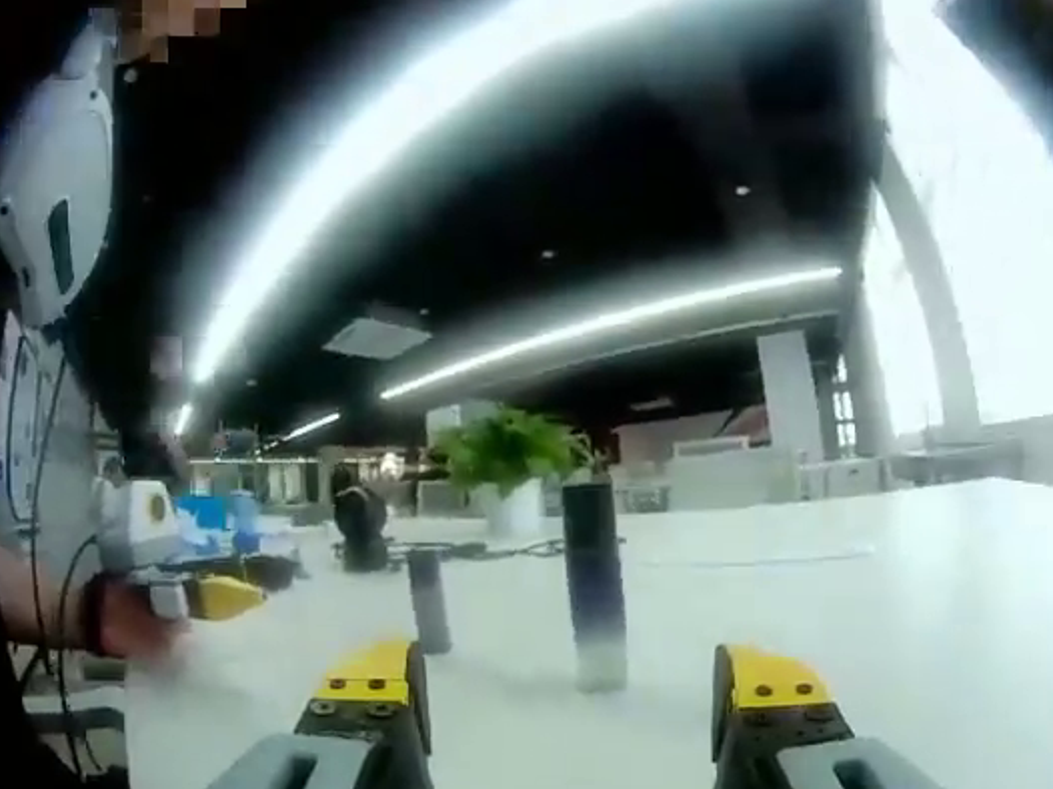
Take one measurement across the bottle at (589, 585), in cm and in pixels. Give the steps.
True span: about 2.9 cm
Edge pixels: (569, 588), (621, 582)
Apparent span = sqrt((621 - 569)^2 + (588 - 582)^2) = 52 px
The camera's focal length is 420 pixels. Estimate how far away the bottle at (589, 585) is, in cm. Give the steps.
Depth = focal length * true span / apparent span = 420 * 2.9 / 52 = 23.4 cm
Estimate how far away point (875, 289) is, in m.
2.552
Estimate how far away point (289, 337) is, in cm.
325.7
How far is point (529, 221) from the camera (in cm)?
256.0
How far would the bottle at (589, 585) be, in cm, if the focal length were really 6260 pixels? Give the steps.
Depth = focal length * true span / apparent span = 6260 * 2.9 / 52 = 349.1 cm
